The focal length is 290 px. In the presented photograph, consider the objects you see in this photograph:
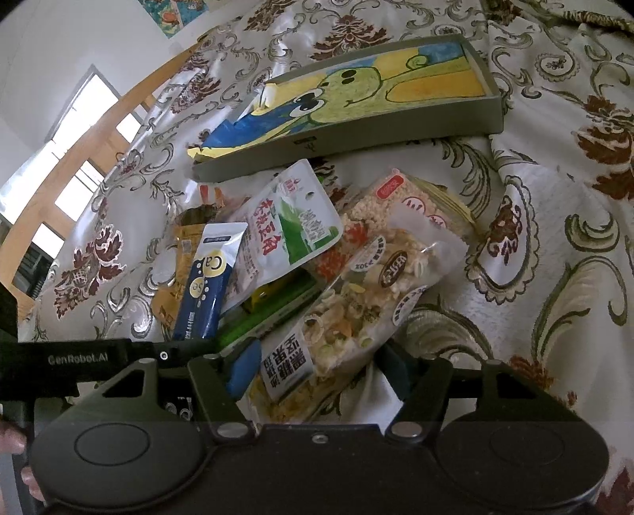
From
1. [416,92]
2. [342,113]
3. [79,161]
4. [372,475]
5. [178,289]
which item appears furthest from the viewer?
[79,161]

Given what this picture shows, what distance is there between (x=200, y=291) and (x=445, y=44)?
0.46m

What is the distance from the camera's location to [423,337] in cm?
14.9

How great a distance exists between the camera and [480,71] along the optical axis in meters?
0.23

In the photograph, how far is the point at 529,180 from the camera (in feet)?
0.46

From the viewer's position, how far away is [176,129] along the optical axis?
45.7cm

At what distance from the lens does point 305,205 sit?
209mm

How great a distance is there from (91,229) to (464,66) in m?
0.61

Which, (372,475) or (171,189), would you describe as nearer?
(372,475)

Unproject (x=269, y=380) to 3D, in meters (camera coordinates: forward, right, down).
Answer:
(0.132, -0.024, 0.051)

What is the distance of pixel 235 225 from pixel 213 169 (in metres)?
0.14

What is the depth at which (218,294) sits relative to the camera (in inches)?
8.05

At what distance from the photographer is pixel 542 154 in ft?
0.55

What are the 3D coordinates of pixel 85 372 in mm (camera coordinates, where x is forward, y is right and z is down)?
(103, -113, 48)

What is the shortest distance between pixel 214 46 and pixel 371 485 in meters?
1.12

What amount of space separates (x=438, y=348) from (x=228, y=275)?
6.04 inches

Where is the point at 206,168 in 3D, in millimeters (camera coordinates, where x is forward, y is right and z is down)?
(327, -139, -127)

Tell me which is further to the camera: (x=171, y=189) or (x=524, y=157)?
(x=171, y=189)

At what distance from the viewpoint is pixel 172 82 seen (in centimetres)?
61.7

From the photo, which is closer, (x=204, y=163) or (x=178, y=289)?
(x=178, y=289)

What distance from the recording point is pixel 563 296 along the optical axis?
0.12 metres

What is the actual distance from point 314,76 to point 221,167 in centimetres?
24.6

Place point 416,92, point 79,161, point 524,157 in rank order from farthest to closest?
1. point 79,161
2. point 416,92
3. point 524,157
